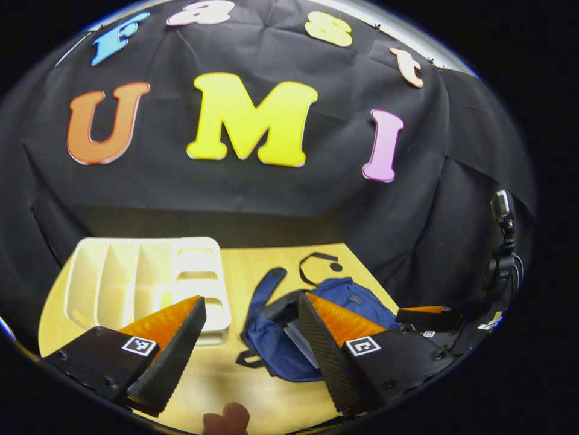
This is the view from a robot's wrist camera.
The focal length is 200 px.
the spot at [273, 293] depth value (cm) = 51.2
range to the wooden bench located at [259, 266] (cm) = 59.9
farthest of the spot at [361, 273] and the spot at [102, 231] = spot at [361, 273]
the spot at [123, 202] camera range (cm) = 40.3
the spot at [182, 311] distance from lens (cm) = 10.0
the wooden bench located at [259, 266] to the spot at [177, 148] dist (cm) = 47.1
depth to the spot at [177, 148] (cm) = 39.3
